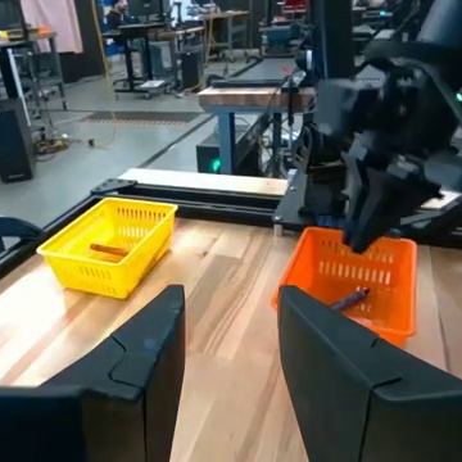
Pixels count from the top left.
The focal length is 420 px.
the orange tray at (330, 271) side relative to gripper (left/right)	right
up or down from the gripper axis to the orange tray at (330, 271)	down
